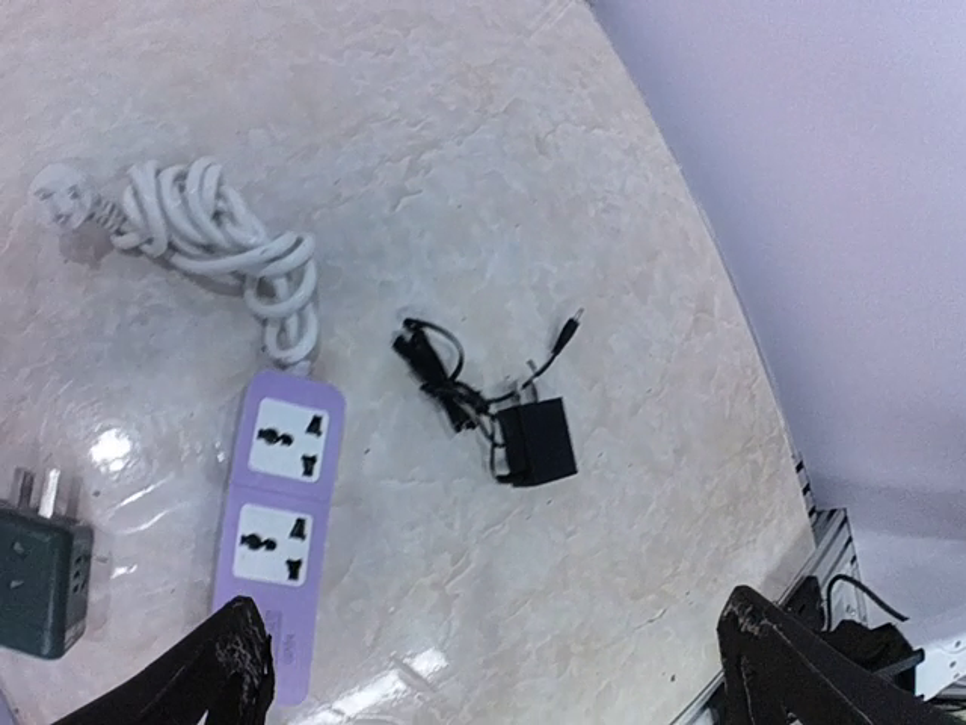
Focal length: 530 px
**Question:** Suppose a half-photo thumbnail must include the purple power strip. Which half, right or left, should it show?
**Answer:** left

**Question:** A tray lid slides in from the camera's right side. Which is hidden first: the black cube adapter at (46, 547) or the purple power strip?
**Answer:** the purple power strip

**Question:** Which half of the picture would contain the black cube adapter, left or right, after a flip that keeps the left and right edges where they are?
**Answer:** left

